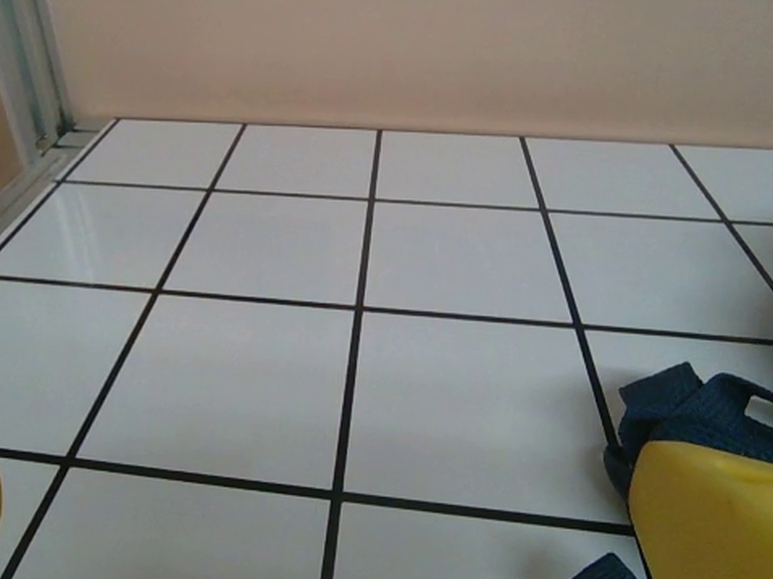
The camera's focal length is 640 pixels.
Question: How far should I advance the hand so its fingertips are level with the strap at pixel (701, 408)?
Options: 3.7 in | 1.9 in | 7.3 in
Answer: 3.7 in

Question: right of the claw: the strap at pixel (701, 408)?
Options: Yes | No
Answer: Yes

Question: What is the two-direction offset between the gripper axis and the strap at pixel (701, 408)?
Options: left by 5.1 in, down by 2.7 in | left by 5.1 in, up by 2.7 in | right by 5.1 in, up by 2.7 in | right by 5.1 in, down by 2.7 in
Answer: right by 5.1 in, down by 2.7 in

